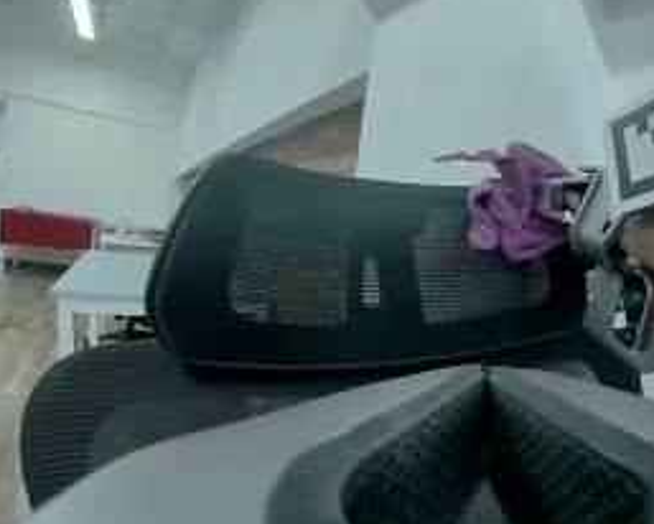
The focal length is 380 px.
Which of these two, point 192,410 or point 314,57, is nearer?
point 192,410

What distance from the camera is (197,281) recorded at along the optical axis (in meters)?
0.24

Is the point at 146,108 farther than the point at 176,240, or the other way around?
the point at 146,108

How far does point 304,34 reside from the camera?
4.253 feet

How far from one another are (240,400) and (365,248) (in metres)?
0.14

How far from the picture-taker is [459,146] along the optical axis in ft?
1.57

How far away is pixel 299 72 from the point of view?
1281 millimetres

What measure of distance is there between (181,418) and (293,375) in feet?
0.25

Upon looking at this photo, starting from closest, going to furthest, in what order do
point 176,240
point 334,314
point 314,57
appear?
point 176,240 → point 334,314 → point 314,57

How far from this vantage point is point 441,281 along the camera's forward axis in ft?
1.03

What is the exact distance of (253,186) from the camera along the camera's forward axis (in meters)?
0.28

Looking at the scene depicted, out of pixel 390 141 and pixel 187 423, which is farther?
pixel 390 141

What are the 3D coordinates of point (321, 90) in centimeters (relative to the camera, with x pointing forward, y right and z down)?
(108.2, -3.7, -49.3)

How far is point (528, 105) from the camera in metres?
0.37

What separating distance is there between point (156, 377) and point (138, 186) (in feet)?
16.50

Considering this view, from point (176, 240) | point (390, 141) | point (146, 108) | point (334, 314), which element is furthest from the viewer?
point (146, 108)

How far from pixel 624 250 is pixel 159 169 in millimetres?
5205

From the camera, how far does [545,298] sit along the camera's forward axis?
1.029 ft

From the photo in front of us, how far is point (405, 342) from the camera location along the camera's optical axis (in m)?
0.30

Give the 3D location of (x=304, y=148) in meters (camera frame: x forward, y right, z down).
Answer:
(1.523, -0.104, -0.438)

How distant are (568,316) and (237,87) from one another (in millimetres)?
2250

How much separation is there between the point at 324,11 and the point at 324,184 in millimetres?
1135

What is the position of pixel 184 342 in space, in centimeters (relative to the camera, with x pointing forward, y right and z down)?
(24.1, -8.4, 4.7)
